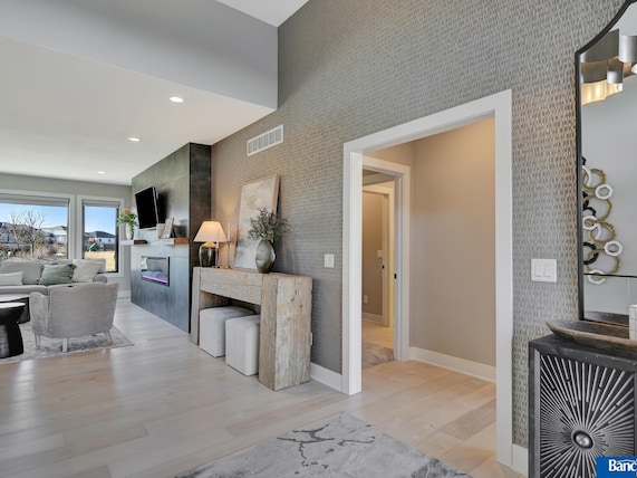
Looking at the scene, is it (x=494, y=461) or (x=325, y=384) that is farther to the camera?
(x=325, y=384)

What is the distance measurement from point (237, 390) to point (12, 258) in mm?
7137

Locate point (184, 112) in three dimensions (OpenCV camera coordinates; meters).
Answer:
(-1.47, -1.39, 4.02)

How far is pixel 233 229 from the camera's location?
482 centimetres

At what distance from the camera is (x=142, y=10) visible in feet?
10.3

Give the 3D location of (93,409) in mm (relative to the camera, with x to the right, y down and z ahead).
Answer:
(-1683, 1272, 2736)

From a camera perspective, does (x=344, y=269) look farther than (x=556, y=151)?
Yes

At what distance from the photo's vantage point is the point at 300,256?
3.65 m

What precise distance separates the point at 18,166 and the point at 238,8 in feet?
18.5

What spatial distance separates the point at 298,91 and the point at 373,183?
1.55 metres

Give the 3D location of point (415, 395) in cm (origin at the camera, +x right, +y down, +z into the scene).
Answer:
(80, 129, 299)

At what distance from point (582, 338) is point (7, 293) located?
25.0 ft

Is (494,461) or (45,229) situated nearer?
(494,461)

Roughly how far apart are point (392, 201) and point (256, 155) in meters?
2.38

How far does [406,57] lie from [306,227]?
1.70m

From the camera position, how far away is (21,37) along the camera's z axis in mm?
2641

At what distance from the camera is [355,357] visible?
3060 mm

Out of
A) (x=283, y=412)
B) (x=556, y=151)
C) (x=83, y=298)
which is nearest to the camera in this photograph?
(x=556, y=151)

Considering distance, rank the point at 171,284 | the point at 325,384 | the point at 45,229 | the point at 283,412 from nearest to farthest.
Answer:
the point at 283,412 < the point at 325,384 < the point at 171,284 < the point at 45,229

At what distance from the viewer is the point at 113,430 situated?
2.43 m

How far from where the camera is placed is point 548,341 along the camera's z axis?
5.21 feet

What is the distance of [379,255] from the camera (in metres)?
5.98

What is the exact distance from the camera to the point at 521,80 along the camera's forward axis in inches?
79.1
